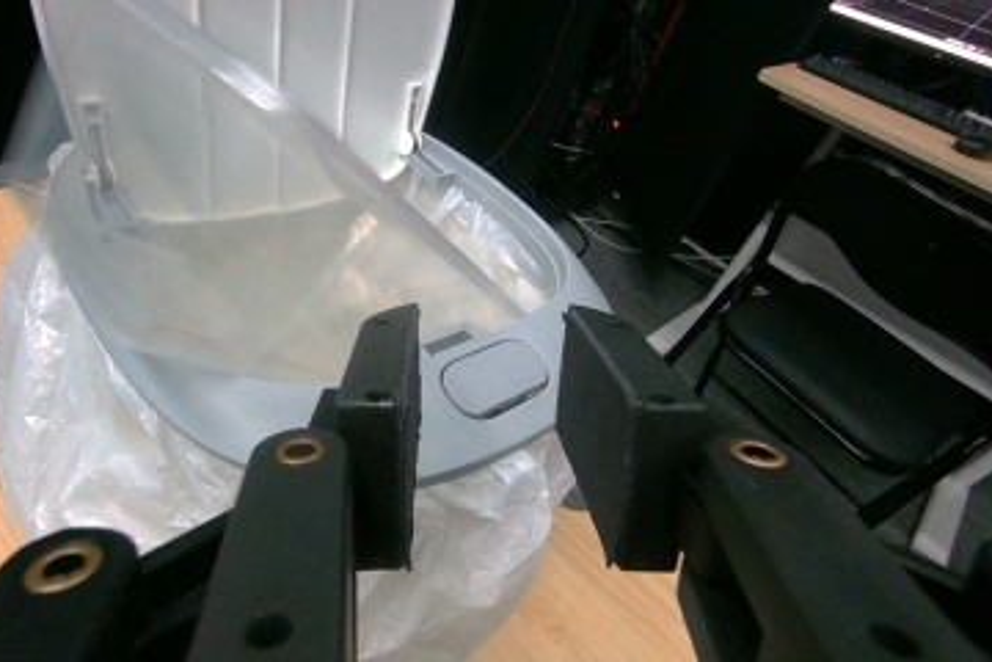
- After a horizontal flip of the picture, which one should I tell a viewer is the leftmost, the lid or the grey push button at (491,379)?
- the grey push button
- If the grey push button at (491,379) and the lid were packed in a box in reverse order from how the photo shows them, which side would the lid be on, left or right?
- right
- If y grows downward from the top of the photo, does the grey push button at (491,379) have a smaller y than the lid?
- no
- Compared with the lid, does the grey push button at (491,379) have more room between it and the photo's top edge?
- yes
